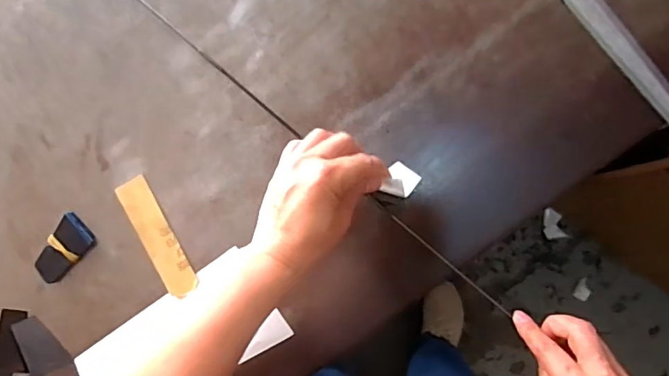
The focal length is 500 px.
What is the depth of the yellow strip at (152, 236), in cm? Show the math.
Edges: (127, 181), (187, 293)
Actual span ~ 12.3 cm
Apparent span = sqrt((187 - 127)**2 + (293 - 181)**2) = 127 px
Depth = focal length * actual span / apparent span = 500 * 12.3 / 127 = 48.4 cm
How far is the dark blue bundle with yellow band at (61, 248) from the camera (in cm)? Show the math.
Edges: (37, 272), (85, 224)
Actual span ~ 6.8 cm
Apparent span = sqrt((85 - 37)**2 + (272 - 224)**2) = 68 px
Depth = focal length * actual span / apparent span = 500 * 6.8 / 68 = 50.0 cm
